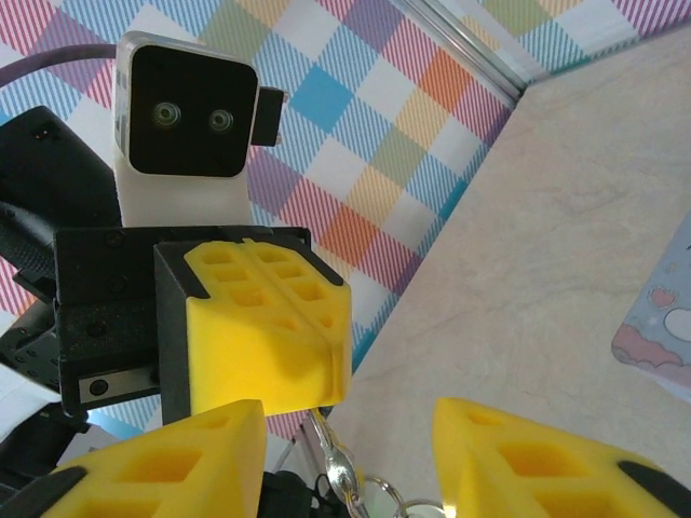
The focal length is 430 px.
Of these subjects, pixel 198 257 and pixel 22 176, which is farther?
pixel 22 176

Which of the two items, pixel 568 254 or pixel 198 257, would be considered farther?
pixel 568 254

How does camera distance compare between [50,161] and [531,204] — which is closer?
[50,161]

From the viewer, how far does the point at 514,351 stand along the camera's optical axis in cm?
46.1

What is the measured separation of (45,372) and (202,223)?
17.0 centimetres

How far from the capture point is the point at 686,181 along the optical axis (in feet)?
1.298

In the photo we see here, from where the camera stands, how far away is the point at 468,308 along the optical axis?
0.572 metres

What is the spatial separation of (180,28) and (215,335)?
73.3 cm

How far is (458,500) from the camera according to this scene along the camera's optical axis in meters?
0.072

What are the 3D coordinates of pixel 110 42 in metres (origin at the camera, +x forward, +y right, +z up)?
(0.655, -0.358, 0.340)

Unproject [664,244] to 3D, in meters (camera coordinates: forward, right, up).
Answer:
(0.379, 0.292, 0.015)

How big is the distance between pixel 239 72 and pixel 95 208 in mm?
107

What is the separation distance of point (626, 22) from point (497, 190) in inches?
11.06

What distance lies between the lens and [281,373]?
10.1cm

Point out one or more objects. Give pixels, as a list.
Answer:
- key (327, 436)

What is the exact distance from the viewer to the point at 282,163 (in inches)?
29.42

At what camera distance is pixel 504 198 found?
0.641m

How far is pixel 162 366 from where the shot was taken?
132 millimetres
